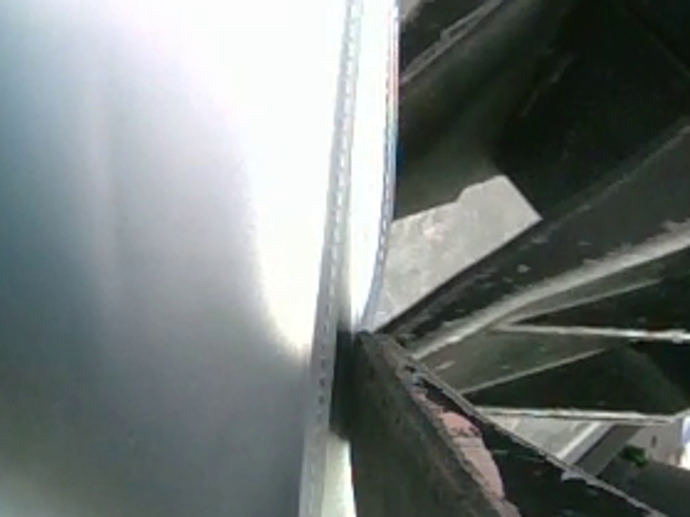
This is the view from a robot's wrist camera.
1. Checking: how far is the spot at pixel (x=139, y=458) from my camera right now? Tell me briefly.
About 132 mm.
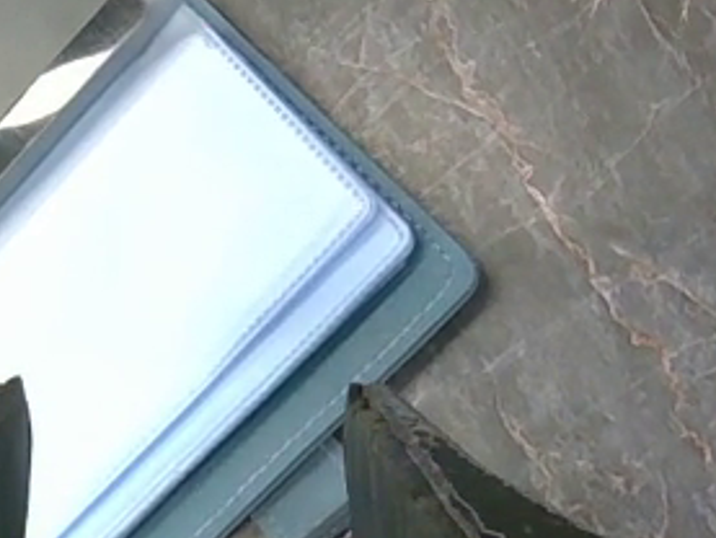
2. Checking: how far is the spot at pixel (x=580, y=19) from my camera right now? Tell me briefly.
About 207 mm.
